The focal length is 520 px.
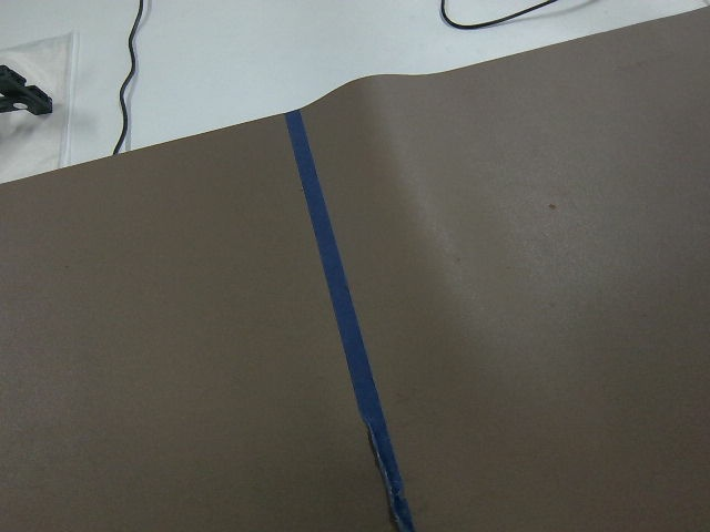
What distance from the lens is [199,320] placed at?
26.5 centimetres

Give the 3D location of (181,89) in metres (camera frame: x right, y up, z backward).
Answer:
(-0.169, 0.175, -0.502)

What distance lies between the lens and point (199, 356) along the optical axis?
0.839 ft

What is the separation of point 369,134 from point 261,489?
0.202 metres

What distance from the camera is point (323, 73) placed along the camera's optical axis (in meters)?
0.495

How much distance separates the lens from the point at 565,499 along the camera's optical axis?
0.208m

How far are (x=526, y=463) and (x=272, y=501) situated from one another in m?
0.108

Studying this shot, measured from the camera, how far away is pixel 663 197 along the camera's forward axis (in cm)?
27.1

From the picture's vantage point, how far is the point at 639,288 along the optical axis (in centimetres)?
24.8

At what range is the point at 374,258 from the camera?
270 mm

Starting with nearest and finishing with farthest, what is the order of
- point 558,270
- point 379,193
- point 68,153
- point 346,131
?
point 558,270 < point 379,193 < point 346,131 < point 68,153

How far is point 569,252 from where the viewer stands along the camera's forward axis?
26.1 centimetres

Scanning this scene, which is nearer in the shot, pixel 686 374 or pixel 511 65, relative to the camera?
pixel 686 374

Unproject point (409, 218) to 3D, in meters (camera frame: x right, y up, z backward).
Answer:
(0.029, 0.027, -0.279)

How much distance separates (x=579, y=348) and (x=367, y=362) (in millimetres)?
98

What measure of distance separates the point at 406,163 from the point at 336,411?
146mm

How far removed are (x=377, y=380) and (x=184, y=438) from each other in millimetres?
92

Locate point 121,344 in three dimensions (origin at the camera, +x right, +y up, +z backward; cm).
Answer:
(-12.0, -3.8, -26.4)

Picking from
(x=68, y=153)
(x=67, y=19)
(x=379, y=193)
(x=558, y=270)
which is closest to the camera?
(x=558, y=270)

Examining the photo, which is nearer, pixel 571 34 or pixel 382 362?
pixel 382 362

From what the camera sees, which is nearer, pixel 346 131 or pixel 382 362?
pixel 382 362

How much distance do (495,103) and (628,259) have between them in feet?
0.404

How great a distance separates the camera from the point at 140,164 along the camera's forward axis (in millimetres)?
321
